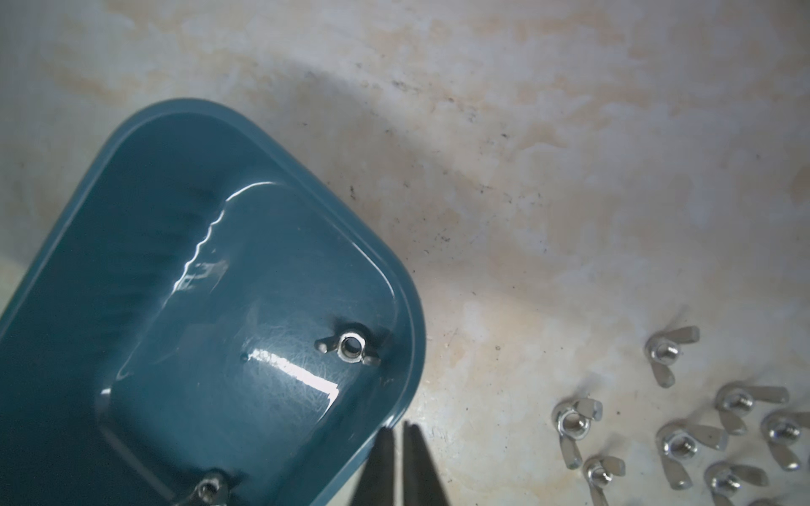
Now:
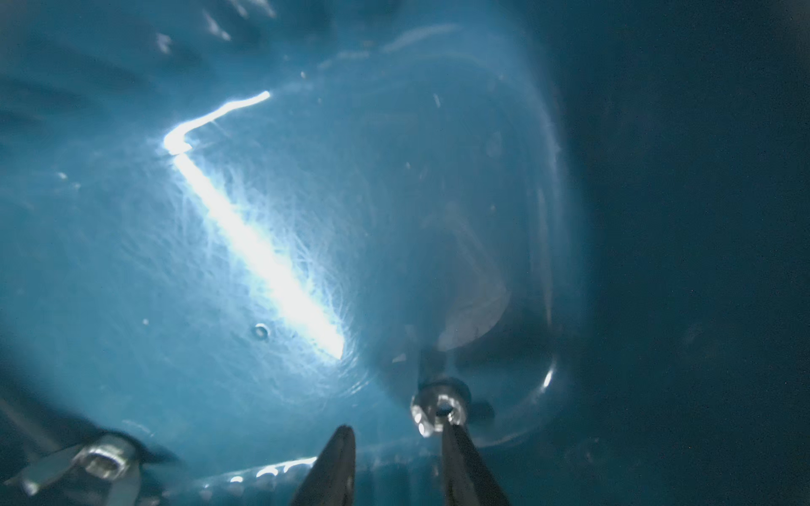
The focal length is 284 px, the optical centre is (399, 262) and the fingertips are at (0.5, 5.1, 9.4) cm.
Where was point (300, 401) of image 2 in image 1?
[283, 389]
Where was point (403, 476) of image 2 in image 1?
[356, 399]
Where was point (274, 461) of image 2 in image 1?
[293, 445]
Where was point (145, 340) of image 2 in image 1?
[202, 396]
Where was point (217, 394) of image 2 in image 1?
[244, 412]
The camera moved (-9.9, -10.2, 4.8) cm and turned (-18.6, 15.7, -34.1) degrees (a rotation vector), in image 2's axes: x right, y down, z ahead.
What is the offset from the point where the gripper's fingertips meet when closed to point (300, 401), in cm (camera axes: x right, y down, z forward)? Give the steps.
Same point in image 1: (283, 389)
Lens distortion: small
Without the rotation = (283, 389) rotated by (18.6, -15.7, 34.1) degrees = (156, 187)
Shift in y = 187 - 401 = -214 px
Pixels from centre = 187 - 262 = -75 px
Depth = (focal length * move down - pixels from centre * move ahead) / shift = (284 * (-10.2) - (-75) * 4.8) / (-214) = (-2896.8 - (-360)) / (-214) = -2536.8 / (-214) = 11.9 cm
Right of the camera ≈ -4.2 cm
Down from the camera ≈ 5.4 cm
Offset = (right, down, depth) - fingertips = (-4.2, 5.4, 11.9) - (0.5, 5.1, 9.4) = (-4.7, 0.3, 2.5) cm
Between the fingers? no
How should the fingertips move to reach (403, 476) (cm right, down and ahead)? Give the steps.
Same point in image 1: (356, 399)
Lens distortion: small
Without the rotation = (356, 399) rotated by (18.6, -15.7, 34.1) degrees = (234, 240)
Shift in y = 240 - 476 = -236 px
Pixels from centre = 240 - 262 = -22 px
Depth = (focal length * move down - pixels from centre * move ahead) / shift = (284 * (-10.2) - (-22) * 4.8) / (-236) = (-2896.8 - (-105.6)) / (-236) = -2791.2 / (-236) = 11.8 cm
Right of the camera ≈ 0.2 cm
Down from the camera ≈ 8.3 cm
Offset = (right, down, depth) - fingertips = (0.2, 8.3, 11.8) - (0.5, 5.1, 9.4) = (-0.3, 3.2, 2.4) cm
Between the fingers? no
